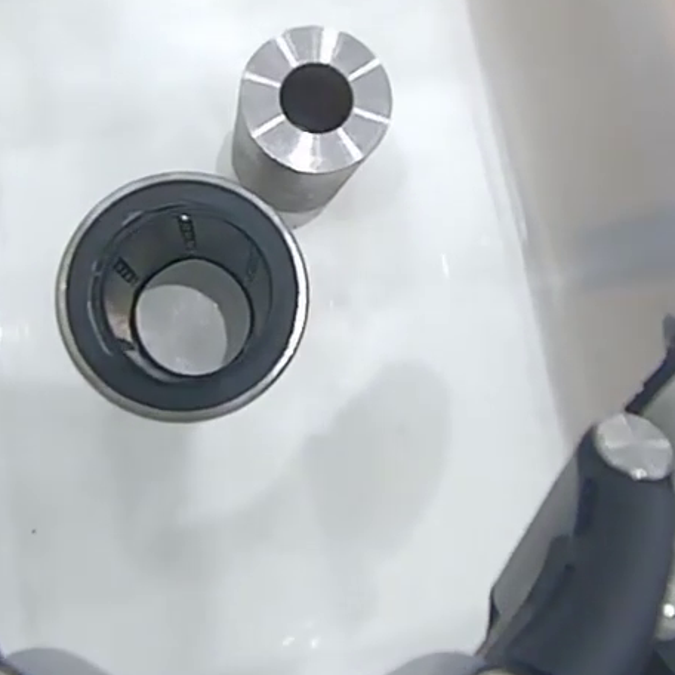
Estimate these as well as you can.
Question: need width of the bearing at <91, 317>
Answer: 2.0 in

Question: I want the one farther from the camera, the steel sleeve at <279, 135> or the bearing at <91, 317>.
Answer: The steel sleeve

